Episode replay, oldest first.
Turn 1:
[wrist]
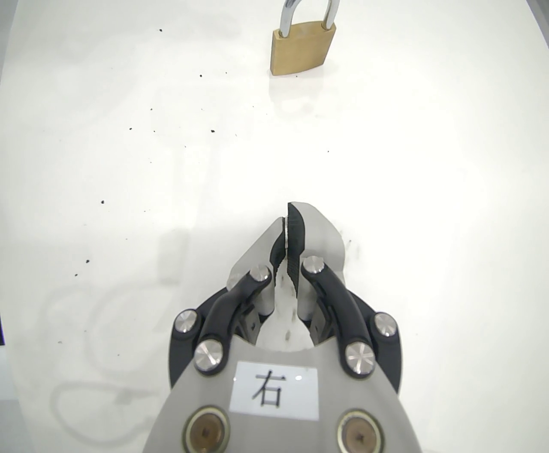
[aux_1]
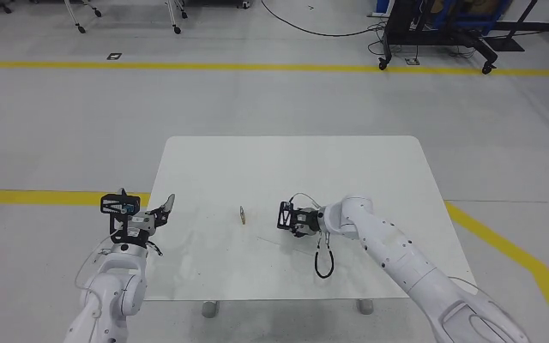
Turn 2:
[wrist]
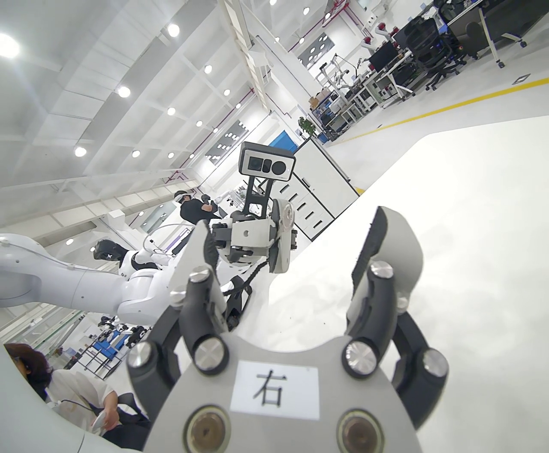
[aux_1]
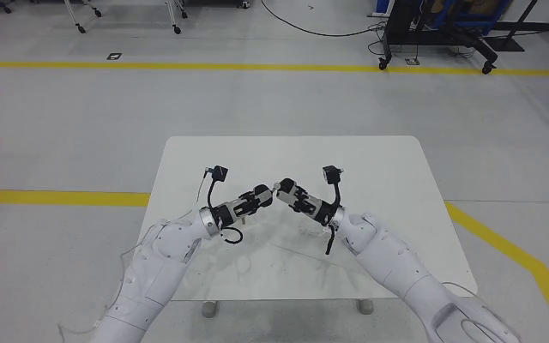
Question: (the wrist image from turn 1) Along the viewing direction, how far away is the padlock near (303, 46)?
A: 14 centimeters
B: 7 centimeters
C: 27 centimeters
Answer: A

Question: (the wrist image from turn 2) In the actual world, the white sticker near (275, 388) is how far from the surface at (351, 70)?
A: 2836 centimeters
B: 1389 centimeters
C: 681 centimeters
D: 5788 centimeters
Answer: C

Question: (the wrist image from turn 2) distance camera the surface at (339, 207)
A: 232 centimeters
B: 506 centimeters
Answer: A

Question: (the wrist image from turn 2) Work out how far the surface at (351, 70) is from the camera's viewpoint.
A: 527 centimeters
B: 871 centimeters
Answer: A

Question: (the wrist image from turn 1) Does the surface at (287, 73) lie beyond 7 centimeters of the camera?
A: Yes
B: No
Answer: A

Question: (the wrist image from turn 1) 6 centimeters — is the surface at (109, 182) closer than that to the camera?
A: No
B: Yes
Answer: A

